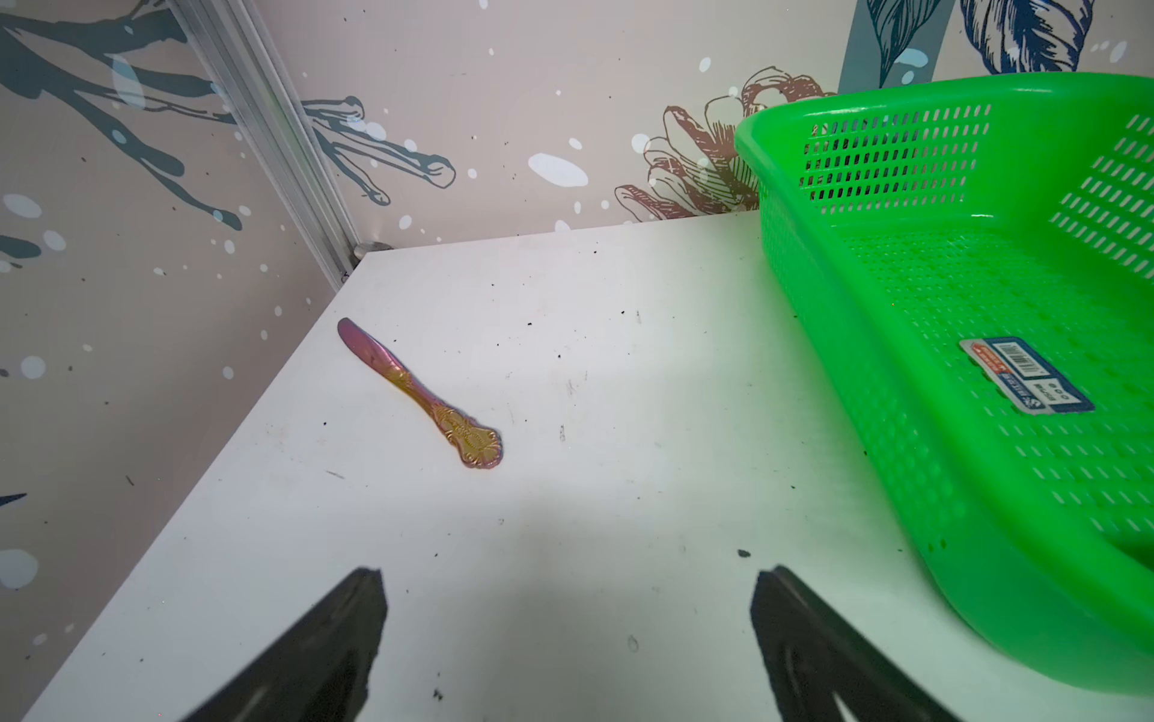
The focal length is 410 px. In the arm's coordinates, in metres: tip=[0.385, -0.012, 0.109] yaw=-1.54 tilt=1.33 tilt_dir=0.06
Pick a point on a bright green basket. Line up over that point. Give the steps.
Bright green basket: at (955, 204)
Spot straight below the gripper: (600, 692)
Error right in the image ≈ 0.317 m
Error up in the image ≈ 0.293 m
Image right, in the arm's axes = (cos(yaw), sin(yaw)) = (cos(-1.54), sin(-1.54)) = (0.031, -1.000)
Image up, in the arm's axes = (-sin(yaw), cos(yaw)) = (1.000, 0.031)
Move = error right * image right + error up * image up = 0.317 * (0.031, -1.000) + 0.293 * (1.000, 0.031) = (0.303, -0.308) m
Goal = tip + move = (0.385, -0.012) + (0.303, -0.308) = (0.688, -0.320) m
Length of the move = sqrt(0.303^2 + (-0.308)^2) = 0.432 m
Already lined up (within 0.02 m)? 0.432 >= 0.02, so no
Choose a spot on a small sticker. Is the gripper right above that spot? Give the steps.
Small sticker: at (1016, 367)
Spot straight below the gripper: (600, 692)
Error right in the image ≈ 0.249 m
Error up in the image ≈ 0.132 m
Image right, in the arm's axes = (cos(yaw), sin(yaw)) = (cos(-1.54), sin(-1.54)) = (0.031, -1.000)
Image up, in the arm's axes = (-sin(yaw), cos(yaw)) = (1.000, 0.031)
Move = error right * image right + error up * image up = 0.249 * (0.031, -1.000) + 0.132 * (1.000, 0.031) = (0.140, -0.245) m
Goal = tip + move = (0.385, -0.012) + (0.140, -0.245) = (0.525, -0.257) m
Length of the move = sqrt(0.140^2 + (-0.245)^2) = 0.282 m
Lined up (within 0.02 m)? 0.282 >= 0.02, so no
